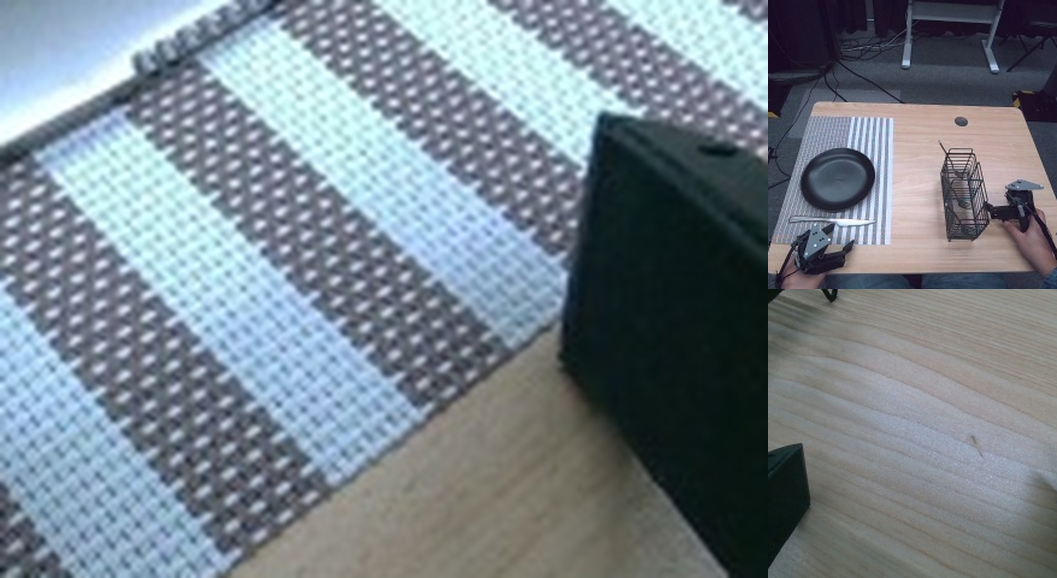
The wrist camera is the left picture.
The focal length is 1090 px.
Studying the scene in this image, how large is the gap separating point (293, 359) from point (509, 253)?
0.026 m

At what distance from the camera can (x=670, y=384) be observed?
0.287 feet

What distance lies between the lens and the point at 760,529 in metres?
0.079

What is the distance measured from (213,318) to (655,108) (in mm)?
57

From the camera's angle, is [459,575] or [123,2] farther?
[123,2]

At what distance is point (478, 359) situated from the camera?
0.107m

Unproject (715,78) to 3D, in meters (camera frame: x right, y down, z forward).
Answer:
(0.037, -0.024, 0.133)

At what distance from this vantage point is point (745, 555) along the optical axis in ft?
0.266

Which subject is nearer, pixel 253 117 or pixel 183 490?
pixel 183 490

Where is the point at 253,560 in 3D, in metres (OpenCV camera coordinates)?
(-0.011, 0.023, 0.092)

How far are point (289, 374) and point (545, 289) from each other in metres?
0.028

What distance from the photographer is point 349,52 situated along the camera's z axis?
0.413ft

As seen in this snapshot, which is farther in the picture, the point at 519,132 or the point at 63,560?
the point at 519,132

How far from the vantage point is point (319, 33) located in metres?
0.127

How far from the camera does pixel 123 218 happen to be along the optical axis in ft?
0.356

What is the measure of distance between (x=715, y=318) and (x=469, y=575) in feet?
0.099

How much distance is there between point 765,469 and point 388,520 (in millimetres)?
32

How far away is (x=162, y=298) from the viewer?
0.104 meters

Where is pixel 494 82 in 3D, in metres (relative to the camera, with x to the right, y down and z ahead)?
(0.012, -0.023, 0.127)

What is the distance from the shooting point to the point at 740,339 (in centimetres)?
8.0

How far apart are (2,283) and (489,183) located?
0.169 ft
